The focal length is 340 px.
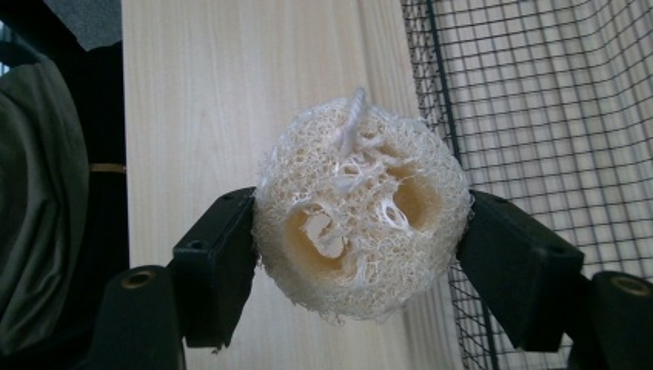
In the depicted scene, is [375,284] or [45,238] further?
[45,238]

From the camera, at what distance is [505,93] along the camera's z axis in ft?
0.848

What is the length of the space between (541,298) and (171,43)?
325 millimetres

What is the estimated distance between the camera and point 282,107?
0.274 meters

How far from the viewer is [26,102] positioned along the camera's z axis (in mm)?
362

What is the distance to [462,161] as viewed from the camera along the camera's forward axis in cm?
25.4

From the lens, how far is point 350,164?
0.248ft

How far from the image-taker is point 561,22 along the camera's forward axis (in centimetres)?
26.2

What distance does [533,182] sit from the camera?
9.68 inches

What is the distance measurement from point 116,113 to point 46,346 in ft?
0.828

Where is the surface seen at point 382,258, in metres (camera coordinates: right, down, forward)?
(0.013, 0.017, 0.078)

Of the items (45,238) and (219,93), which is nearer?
(219,93)

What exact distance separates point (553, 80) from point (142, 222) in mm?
343

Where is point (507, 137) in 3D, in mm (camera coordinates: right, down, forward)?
(138, -35, 253)

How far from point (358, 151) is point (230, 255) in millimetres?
36

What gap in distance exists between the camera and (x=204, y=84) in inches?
11.20

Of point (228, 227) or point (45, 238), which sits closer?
point (228, 227)

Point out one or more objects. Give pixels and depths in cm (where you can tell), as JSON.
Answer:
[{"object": "wire basket", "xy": [541, 93]}, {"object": "cream loofah sponge", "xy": [358, 216], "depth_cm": 7.7}]
